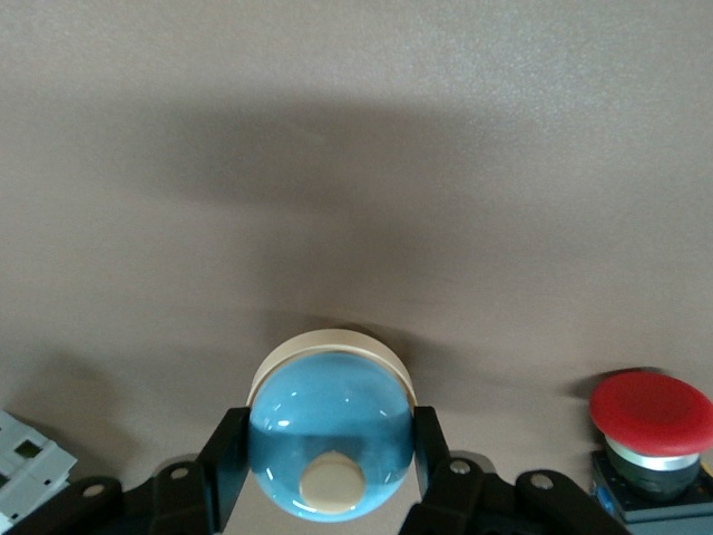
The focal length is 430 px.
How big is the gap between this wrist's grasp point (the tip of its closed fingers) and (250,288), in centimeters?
6.1

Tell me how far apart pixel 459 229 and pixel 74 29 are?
142 mm

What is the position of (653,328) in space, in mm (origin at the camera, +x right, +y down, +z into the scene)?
(107, 21, 155)

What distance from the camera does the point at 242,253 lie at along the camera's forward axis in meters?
0.159

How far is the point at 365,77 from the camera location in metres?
0.135

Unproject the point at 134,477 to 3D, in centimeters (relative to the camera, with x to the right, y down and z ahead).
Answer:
(-10.8, 10.0, 20.5)

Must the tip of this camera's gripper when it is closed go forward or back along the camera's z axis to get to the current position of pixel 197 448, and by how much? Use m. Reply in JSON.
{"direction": "forward", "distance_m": 0.031}

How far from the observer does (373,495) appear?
129 millimetres

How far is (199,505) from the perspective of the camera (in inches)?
3.69

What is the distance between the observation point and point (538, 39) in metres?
0.127

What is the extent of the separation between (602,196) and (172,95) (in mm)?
146

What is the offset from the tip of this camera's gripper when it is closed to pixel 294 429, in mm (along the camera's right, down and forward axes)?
(-8, -12, -36)

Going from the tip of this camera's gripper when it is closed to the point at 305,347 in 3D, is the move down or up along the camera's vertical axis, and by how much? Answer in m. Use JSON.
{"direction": "up", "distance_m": 0.033}

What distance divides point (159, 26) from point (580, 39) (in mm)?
129

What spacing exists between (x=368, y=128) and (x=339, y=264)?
48 millimetres

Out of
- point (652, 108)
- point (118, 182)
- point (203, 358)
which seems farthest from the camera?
point (203, 358)

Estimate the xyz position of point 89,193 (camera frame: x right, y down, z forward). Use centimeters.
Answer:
(-9.9, -2.8, 15.6)

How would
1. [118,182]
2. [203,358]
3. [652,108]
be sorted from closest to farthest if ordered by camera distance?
[652,108] → [118,182] → [203,358]

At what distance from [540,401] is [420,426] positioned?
6.0 cm

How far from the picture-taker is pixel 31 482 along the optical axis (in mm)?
192

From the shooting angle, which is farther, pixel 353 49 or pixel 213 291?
pixel 213 291

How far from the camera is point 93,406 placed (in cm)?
19.1

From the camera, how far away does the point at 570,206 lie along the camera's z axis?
14.3cm

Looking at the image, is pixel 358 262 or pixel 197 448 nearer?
pixel 358 262

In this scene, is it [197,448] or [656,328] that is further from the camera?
[197,448]

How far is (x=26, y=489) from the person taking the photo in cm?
18.9

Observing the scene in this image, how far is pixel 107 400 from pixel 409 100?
178 millimetres
